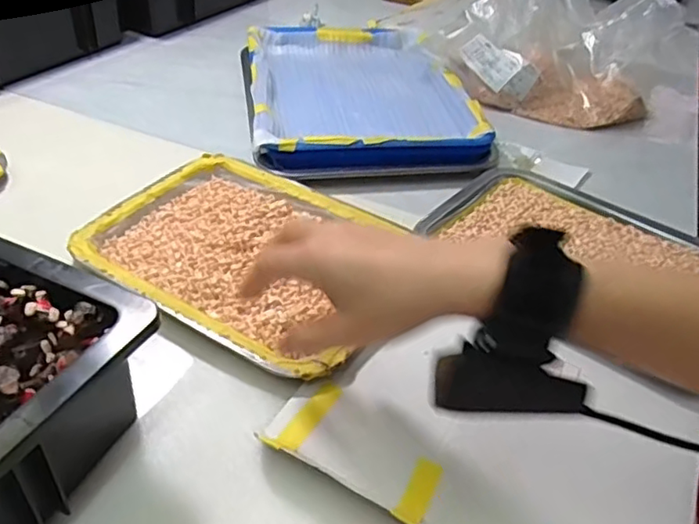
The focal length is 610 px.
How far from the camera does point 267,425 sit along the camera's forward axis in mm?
389

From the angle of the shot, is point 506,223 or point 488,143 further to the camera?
point 488,143

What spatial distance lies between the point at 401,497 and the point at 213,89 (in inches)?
22.71

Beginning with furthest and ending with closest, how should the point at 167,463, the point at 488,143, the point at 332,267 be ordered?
the point at 488,143
the point at 167,463
the point at 332,267

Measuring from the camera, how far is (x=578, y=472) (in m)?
0.365

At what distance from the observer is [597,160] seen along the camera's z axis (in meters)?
0.714

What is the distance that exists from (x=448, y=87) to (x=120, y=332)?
554 millimetres

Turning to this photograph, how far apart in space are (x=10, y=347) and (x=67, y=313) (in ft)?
0.109

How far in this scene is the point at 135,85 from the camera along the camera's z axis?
30.40 inches

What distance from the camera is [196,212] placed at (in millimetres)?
554

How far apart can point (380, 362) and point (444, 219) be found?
19.8 cm

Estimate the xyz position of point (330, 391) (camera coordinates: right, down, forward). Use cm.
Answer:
(-1.3, 8.7, 40.7)

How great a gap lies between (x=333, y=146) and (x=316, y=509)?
1.210 ft

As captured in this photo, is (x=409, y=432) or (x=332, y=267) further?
(x=409, y=432)

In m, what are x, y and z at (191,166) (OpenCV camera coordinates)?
(-0.154, -0.093, 0.593)

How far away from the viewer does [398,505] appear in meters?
0.350

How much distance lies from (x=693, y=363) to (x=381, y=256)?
0.149 meters

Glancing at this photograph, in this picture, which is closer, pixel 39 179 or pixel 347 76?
pixel 39 179

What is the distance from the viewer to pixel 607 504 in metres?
0.355

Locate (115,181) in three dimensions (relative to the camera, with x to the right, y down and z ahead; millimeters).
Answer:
(-242, -84, 628)

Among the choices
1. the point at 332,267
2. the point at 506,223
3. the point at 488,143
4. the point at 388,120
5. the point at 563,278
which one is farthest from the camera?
the point at 388,120

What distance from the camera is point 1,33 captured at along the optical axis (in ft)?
2.328

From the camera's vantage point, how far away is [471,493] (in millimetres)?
354
